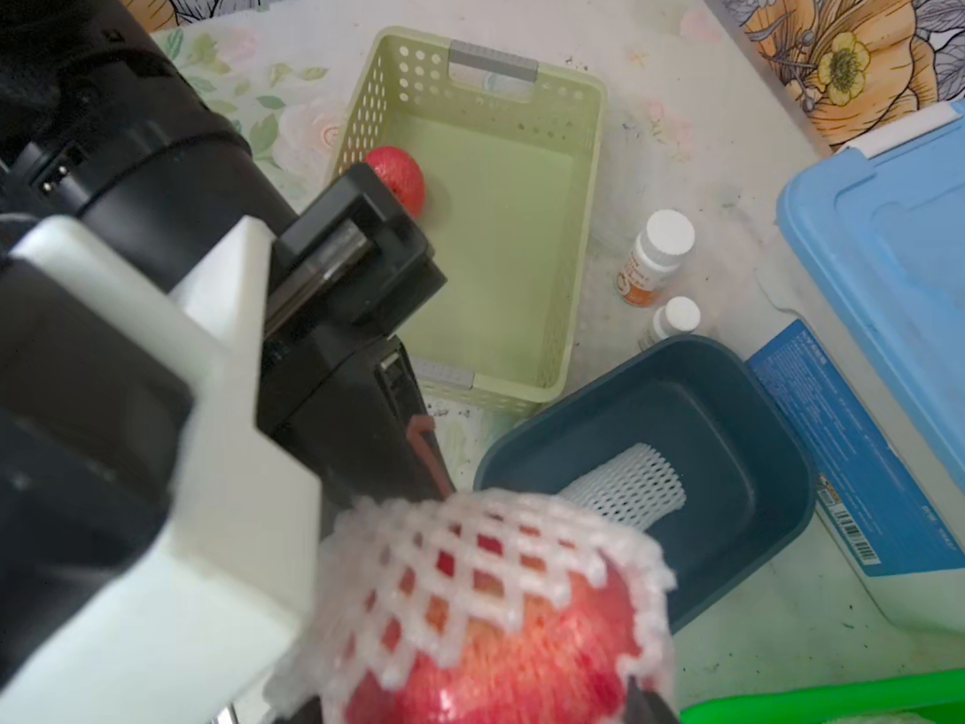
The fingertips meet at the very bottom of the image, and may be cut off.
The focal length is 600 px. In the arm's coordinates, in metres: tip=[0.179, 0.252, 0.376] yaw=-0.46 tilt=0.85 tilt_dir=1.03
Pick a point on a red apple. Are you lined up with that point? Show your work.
Red apple: pixel (494, 704)
Spot straight below the gripper: (476, 717)
Offset right in the picture ≈ 0.003 m
Offset up in the picture ≈ 0.003 m
Picture right, in the arm's axes = (cos(yaw), sin(yaw)) = (cos(-0.46), sin(-0.46)) = (0.896, -0.444)
Picture up, in the arm's axes = (-sin(yaw), cos(yaw)) = (0.444, 0.896)
Move = offset right · picture right + offset up · picture up = 0.003 · (0.896, -0.444) + 0.003 · (0.444, 0.896) = (0.004, 0.001) m
Goal = tip + move = (0.179, 0.252) + (0.004, 0.001) = (0.183, 0.253) m
Distance to move = √(0.004² + 0.001²) = 0.004 m
Lined up (within 0.02 m)? 0.004 < 0.02, so yes
